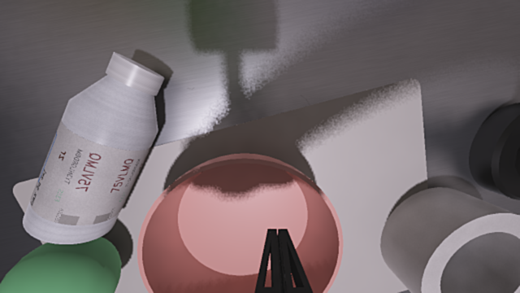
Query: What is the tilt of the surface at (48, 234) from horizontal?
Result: Around 6°.
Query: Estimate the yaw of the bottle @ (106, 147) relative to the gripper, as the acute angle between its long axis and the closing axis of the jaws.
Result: Around 62°.
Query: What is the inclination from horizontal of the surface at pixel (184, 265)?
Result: Around 74°.
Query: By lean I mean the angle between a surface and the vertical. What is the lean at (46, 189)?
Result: Around 71°.
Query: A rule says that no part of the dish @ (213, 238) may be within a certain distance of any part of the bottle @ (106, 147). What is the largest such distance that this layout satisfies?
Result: Around 0.026m.
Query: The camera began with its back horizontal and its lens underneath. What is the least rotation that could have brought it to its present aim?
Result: Around 12°.
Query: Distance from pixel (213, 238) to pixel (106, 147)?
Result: Around 0.113m.
